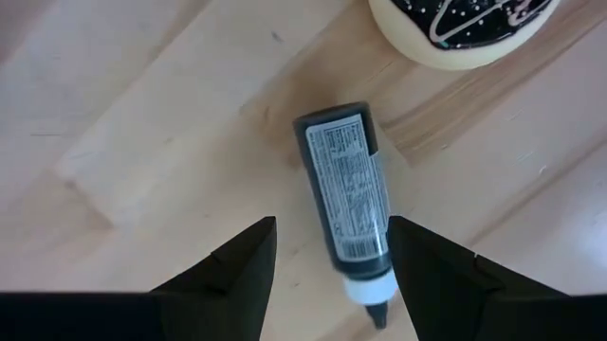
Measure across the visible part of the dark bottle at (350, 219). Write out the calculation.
True span ≈ 3.1 cm
Opposite edges: (322, 226), (389, 210)
Apparent span = √((389 - 322)² + (226 - 210)²) = 69 px
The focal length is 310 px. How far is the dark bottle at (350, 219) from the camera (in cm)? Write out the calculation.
Distance from the camera = focal length · true span / apparent span = 310 · 3.1 / 69 = 13.9 cm
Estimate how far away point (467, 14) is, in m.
0.117
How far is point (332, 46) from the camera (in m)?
0.145
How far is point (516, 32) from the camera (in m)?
0.120
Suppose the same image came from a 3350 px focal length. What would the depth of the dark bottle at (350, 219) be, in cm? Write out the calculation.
Distance from the camera = focal length · true span / apparent span = 3350 · 3.1 / 69 = 150.5 cm
